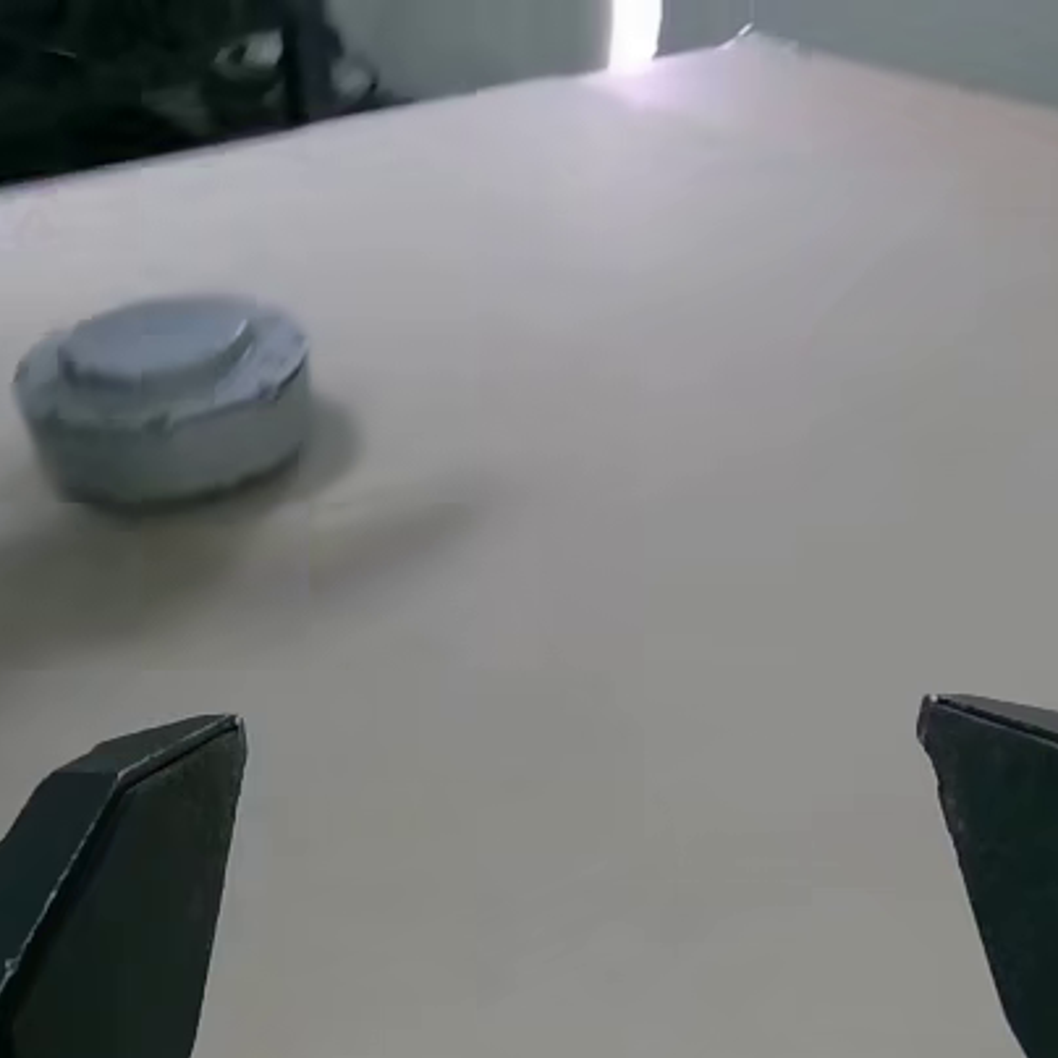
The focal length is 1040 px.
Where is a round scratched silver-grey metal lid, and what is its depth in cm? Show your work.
Pixel: (158, 404)
Endpoints: (31, 434), (308, 365)
Size in pixels = √((308 − 31)² + (434 − 365)²) = 285 px
Real size ≈ 8.3 cm
Depth = focal length × real size ÷ size in pixels = 1040 × 8.3 ÷ 285 = 30.3 cm
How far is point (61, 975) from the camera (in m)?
0.063
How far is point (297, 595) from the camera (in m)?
0.272
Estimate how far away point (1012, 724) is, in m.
0.087
